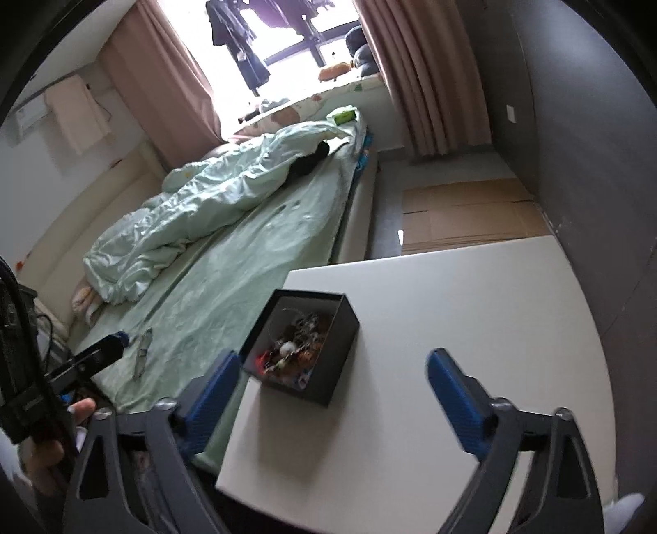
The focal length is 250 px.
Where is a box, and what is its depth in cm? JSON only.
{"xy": [339, 360], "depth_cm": 27.2}
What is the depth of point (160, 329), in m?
0.49
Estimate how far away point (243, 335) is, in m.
0.38
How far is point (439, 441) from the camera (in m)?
0.18
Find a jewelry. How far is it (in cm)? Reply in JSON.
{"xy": [292, 344], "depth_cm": 28.8}
